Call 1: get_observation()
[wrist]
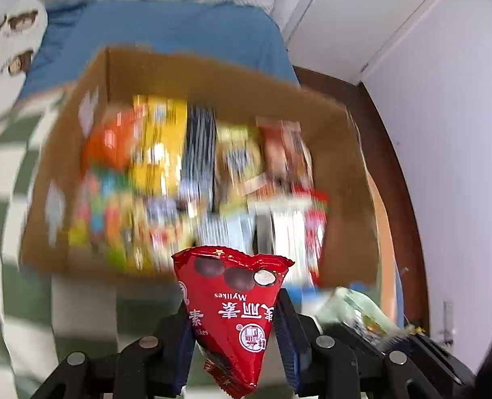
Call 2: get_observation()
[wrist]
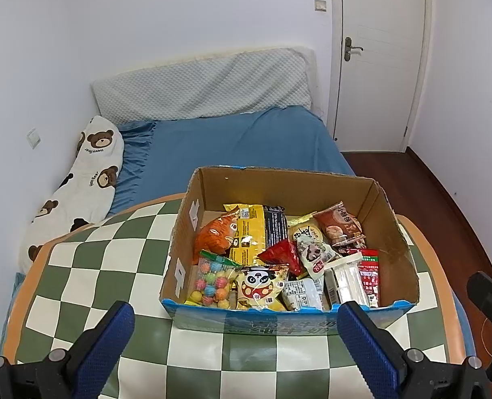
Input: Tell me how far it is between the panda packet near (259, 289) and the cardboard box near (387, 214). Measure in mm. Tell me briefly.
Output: I'd say 285 mm.
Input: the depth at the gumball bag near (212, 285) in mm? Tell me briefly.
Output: Estimated at 334 mm.
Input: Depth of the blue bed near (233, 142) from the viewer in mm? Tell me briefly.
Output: I'd estimate 1379 mm.
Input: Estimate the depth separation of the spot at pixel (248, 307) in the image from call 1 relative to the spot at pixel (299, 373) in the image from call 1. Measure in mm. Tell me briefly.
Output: It's 29 mm deeper.
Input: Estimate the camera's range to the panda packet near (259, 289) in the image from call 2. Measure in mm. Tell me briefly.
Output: It's roughly 329 mm from the lens.
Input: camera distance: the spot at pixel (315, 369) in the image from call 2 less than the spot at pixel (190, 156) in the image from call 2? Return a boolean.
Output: true
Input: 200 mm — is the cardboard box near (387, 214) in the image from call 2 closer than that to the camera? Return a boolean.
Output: false
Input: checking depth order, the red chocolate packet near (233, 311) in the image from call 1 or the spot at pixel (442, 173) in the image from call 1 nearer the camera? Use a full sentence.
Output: The red chocolate packet near (233, 311) in the image from call 1 is closer to the camera.
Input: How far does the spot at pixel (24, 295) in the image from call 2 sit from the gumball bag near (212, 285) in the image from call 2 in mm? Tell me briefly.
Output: 387 mm
